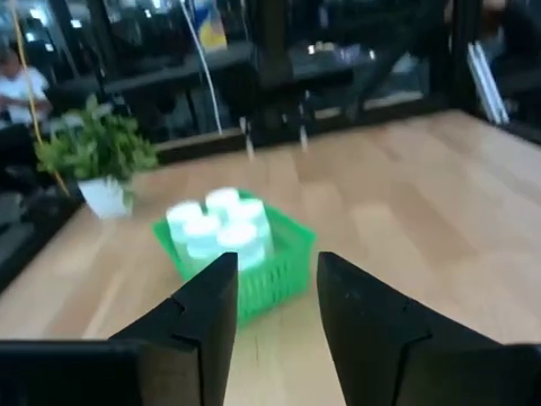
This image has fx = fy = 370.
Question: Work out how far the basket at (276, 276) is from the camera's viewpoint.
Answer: 31.0 centimeters

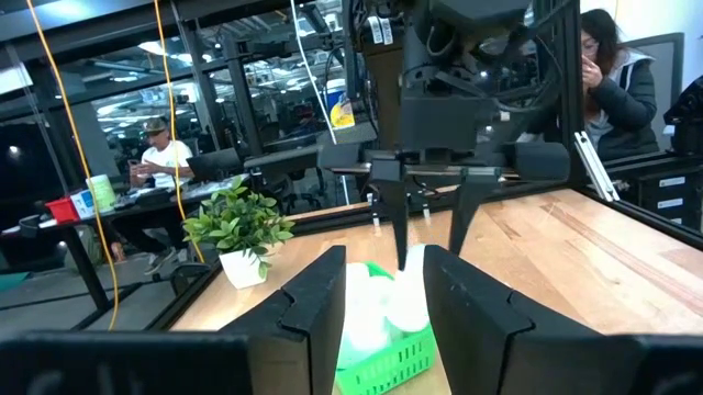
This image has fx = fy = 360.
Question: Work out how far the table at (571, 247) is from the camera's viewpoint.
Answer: 50.5 centimeters

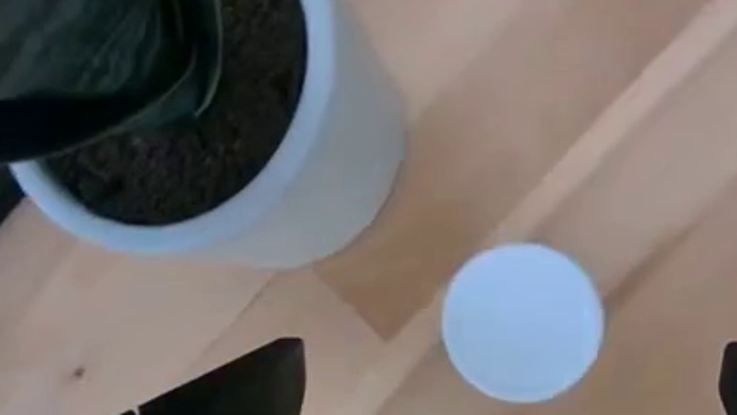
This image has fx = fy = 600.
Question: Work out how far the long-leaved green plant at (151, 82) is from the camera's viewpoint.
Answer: 12.8 centimeters

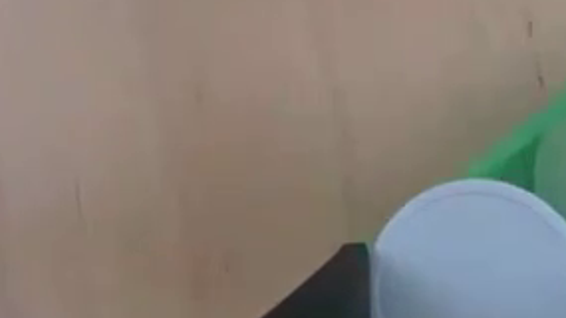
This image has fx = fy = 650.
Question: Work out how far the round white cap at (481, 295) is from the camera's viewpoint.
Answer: 9.2 centimeters

